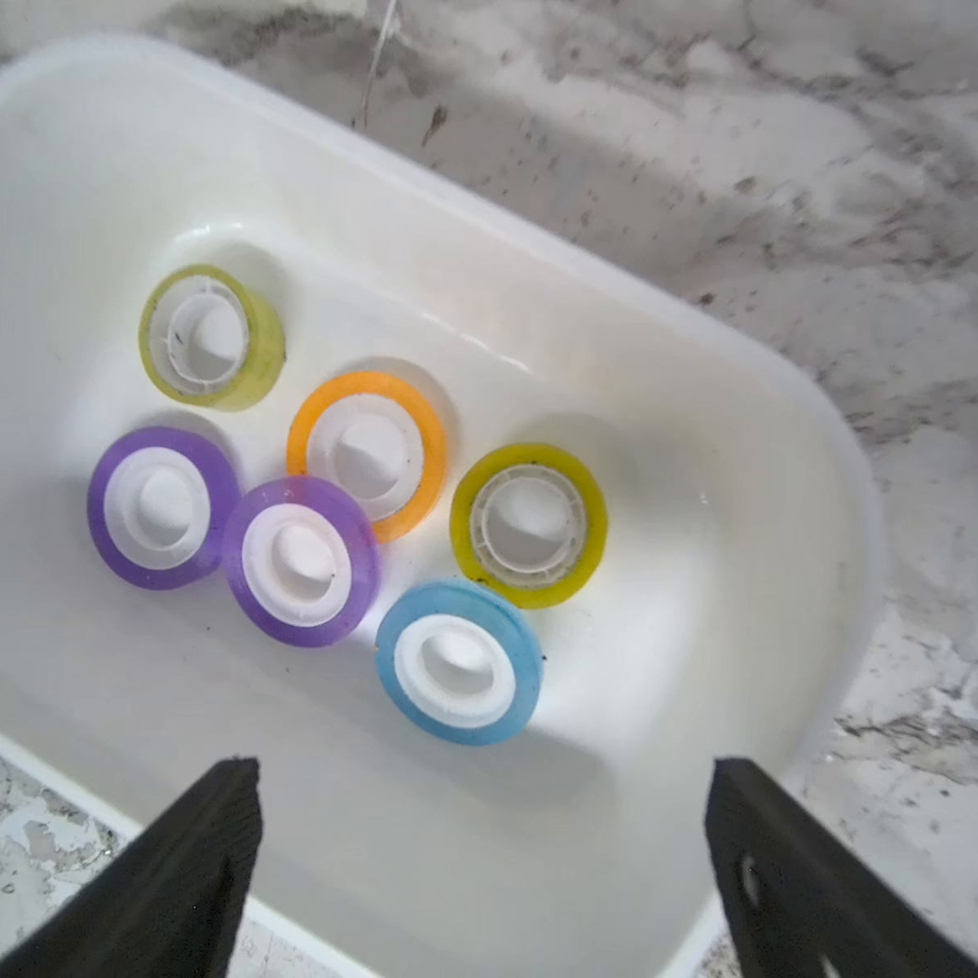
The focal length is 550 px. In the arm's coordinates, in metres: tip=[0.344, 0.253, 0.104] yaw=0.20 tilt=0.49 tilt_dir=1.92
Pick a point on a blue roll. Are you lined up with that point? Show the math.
Blue roll: at (456, 640)
Where the gripper would land: (492, 661)
Offset right in the picture ≈ -0.013 m
Offset up in the picture ≈ 0.004 m
Picture right, in the arm's axes = (cos(yaw), sin(yaw)) = (cos(0.20), sin(0.20)) = (0.980, 0.199)
Picture up, in the arm's axes = (-sin(yaw), cos(yaw)) = (-0.199, 0.980)
Move = offset right × picture right + offset up × picture up = -0.013 × (0.980, 0.199) + 0.004 × (-0.199, 0.980) = (-0.014, 0.001) m
New position = tip + move = (0.344, 0.253) + (-0.014, 0.001) = (0.330, 0.254) m
Length of the move = √((-0.014)² + 0.001²) = 0.014 m
Lined up (within 0.02 m)? 0.014 < 0.02, so yes
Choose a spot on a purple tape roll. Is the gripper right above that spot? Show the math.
Purple tape roll: at (163, 497)
Where the gripper would land: (492, 661)
Offset right in the picture ≈ -0.120 m
Offset up in the picture ≈ 0.048 m
Picture right, in the arm's axes = (cos(yaw), sin(yaw)) = (cos(0.20), sin(0.20)) = (0.980, 0.199)
Picture up, in the arm's axes = (-sin(yaw), cos(yaw)) = (-0.199, 0.980)
Move = offset right × picture right + offset up × picture up = -0.120 × (0.980, 0.199) + 0.048 × (-0.199, 0.980) = (-0.127, 0.023) m
New position = tip + move = (0.344, 0.253) + (-0.127, 0.023) = (0.217, 0.276) m
Length of the move = √((-0.127)² + 0.023²) = 0.129 m
Lined up (within 0.02 m)? 0.129 ≥ 0.02, so no
